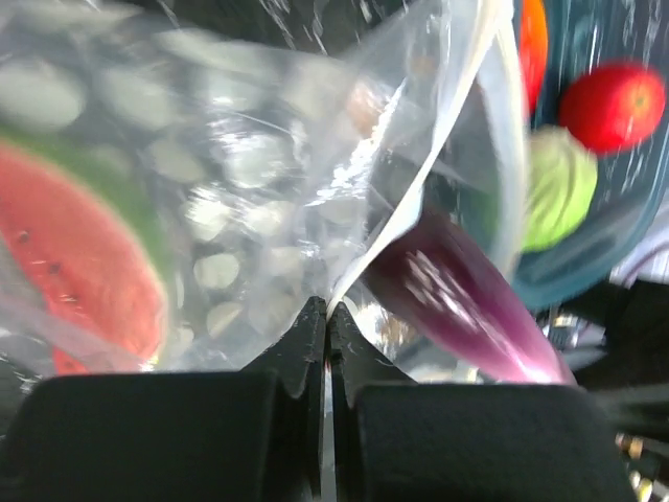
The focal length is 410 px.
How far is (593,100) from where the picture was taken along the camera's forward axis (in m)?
0.355

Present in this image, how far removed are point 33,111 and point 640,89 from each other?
0.435 meters

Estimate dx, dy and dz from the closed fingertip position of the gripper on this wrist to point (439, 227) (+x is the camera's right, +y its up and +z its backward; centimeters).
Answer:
(4.3, 3.0, -1.4)

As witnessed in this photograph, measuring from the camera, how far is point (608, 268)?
1.360ft

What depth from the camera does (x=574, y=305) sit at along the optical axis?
0.482 m

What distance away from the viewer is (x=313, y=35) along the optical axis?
0.828 feet

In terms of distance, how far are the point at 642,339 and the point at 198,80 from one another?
27.1 centimetres

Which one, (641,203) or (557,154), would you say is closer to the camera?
(557,154)

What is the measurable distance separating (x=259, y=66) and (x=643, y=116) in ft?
1.064

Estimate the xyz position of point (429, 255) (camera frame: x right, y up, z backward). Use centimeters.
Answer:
(3.6, 0.0, -16.0)

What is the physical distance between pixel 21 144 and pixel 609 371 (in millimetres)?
303

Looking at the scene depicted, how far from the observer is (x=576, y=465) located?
0.031m

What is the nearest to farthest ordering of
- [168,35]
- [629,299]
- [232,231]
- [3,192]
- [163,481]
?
[163,481] → [3,192] → [168,35] → [232,231] → [629,299]

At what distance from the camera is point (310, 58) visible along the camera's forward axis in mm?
256

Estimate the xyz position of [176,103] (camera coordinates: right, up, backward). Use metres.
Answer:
(-0.090, 0.086, -0.229)

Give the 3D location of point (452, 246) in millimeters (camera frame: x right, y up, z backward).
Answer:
(46, 3, -162)

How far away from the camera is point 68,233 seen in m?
0.201

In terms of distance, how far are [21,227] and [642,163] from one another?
66.4 cm

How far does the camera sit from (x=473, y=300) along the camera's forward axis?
162mm

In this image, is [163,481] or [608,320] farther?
[608,320]

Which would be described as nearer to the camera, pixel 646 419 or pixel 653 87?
pixel 646 419

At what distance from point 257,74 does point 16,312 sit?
0.185 meters

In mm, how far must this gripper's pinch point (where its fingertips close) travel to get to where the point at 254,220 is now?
125

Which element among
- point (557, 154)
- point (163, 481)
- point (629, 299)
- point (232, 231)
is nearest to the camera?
point (163, 481)

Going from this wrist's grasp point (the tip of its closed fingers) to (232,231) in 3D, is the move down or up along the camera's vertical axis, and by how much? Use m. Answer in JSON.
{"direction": "up", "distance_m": 0.034}

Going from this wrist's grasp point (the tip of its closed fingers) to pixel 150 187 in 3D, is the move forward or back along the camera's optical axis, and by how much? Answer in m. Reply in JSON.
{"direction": "forward", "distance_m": 0.077}

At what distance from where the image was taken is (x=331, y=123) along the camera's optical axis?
255mm
